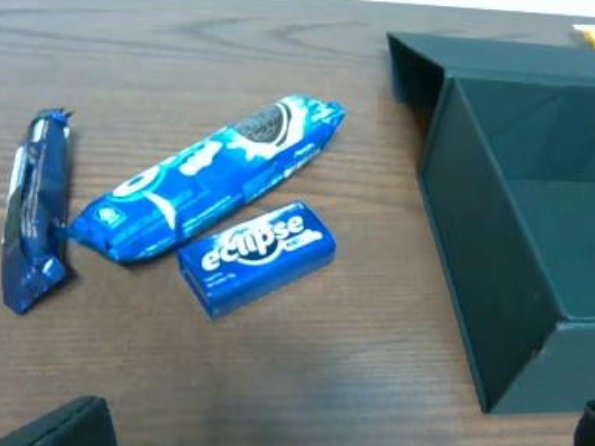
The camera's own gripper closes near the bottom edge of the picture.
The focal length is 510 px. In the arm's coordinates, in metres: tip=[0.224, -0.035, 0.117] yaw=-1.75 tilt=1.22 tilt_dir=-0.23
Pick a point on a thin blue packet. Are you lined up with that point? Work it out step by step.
Thin blue packet: at (214, 177)
Where the gripper would land if it went straight down: below the picture
Offset right in the picture ~ -0.057 m
Offset up in the picture ~ 0.182 m
Picture right, in the arm's axes = (cos(yaw), sin(yaw)) = (cos(-1.75), sin(-1.75)) = (-0.178, -0.984)
Picture up, in the arm's axes = (-sin(yaw), cos(yaw)) = (0.984, -0.178)
Move = offset right * picture right + offset up * picture up = -0.057 * (-0.178, -0.984) + 0.182 * (0.984, -0.178) = (0.189, 0.024) m
Goal = tip + move = (0.224, -0.035) + (0.189, 0.024) = (0.413, -0.011) m
Distance to move = sqrt(0.189**2 + 0.024**2) = 0.191 m
Lined up (within 0.02 m)? 0.191 >= 0.02, so no
